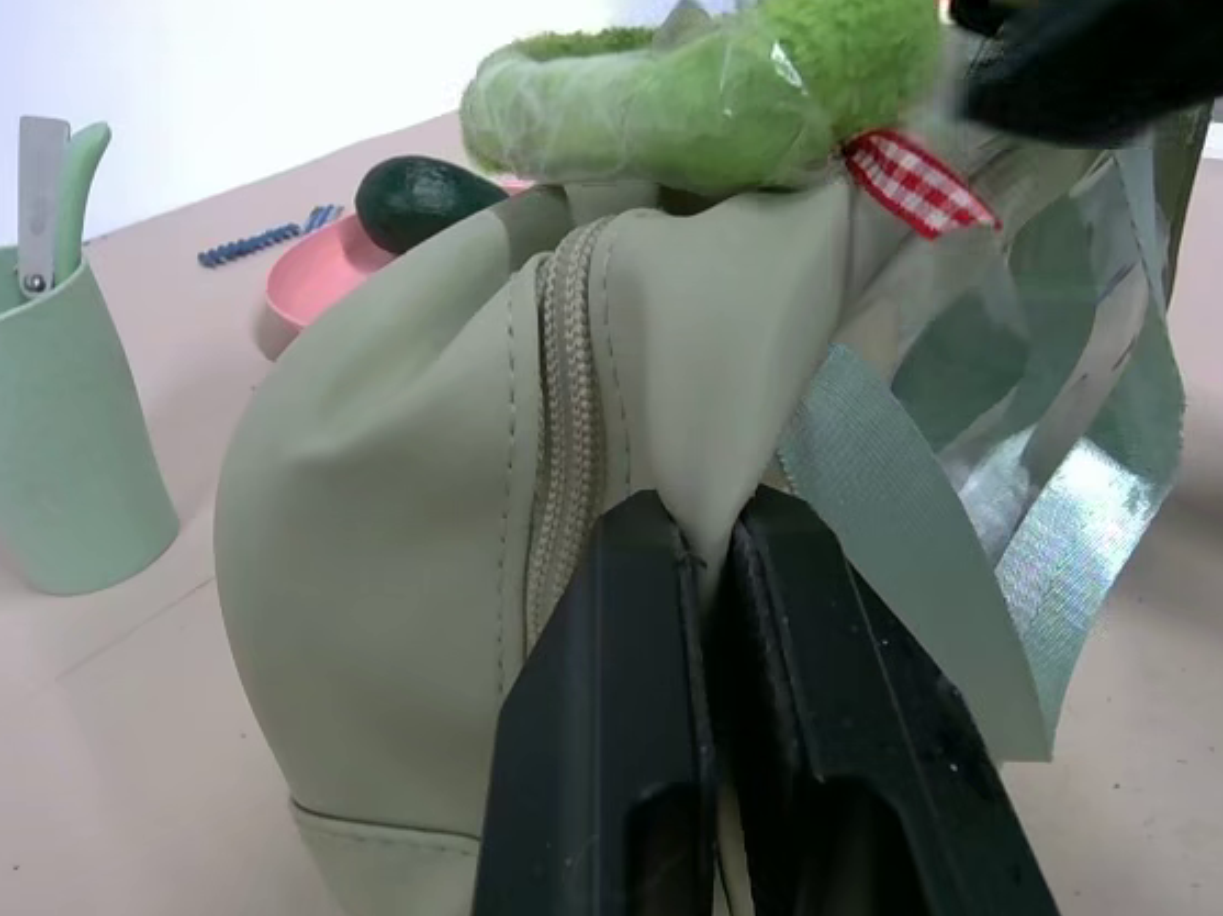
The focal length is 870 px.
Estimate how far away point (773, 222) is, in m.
0.109
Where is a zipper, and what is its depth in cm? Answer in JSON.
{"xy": [569, 420], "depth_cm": 10.6}
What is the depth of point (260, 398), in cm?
12.3
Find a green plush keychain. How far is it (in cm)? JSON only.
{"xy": [736, 102], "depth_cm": 11.0}
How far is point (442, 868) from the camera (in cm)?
12.8
